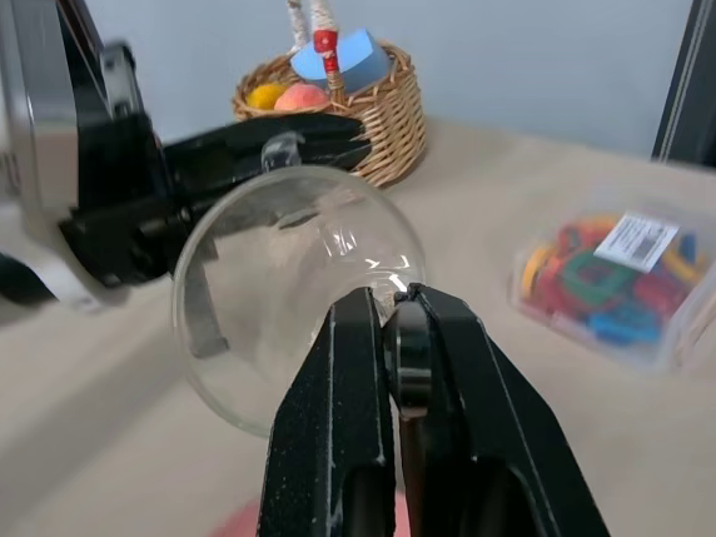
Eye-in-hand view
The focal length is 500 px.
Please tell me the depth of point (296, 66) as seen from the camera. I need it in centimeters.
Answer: 54.7 cm
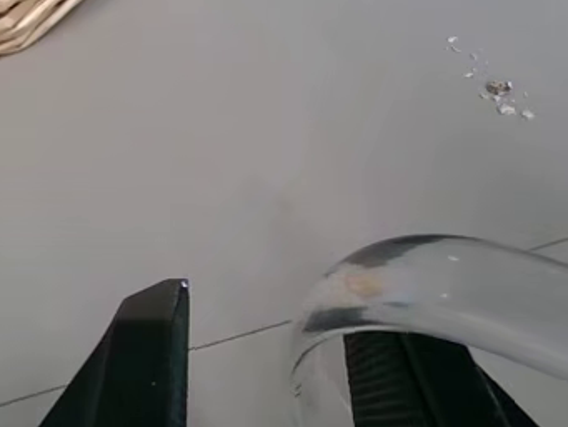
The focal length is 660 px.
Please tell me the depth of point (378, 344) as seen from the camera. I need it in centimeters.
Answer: 8.2 cm
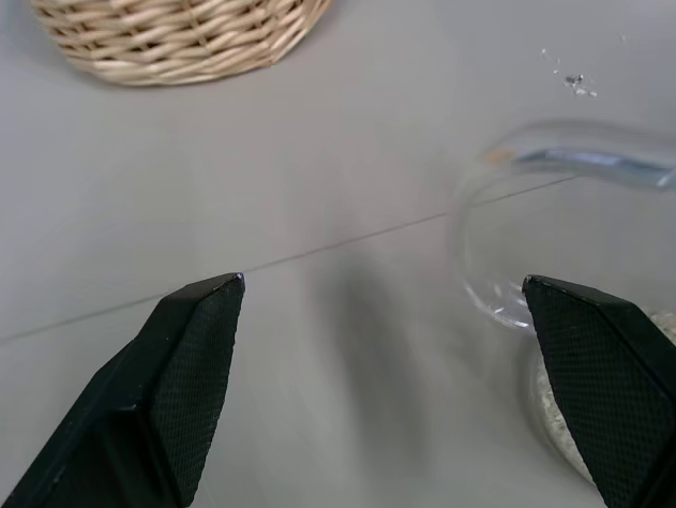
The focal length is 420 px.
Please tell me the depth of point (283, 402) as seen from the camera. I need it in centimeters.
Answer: 13.9 cm
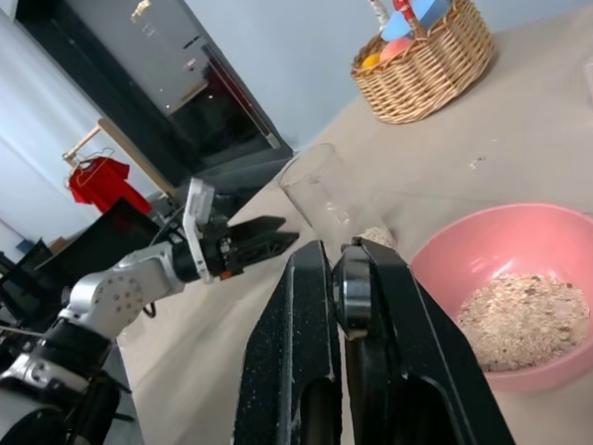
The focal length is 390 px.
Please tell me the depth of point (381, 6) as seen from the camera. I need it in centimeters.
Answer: 64.5 cm
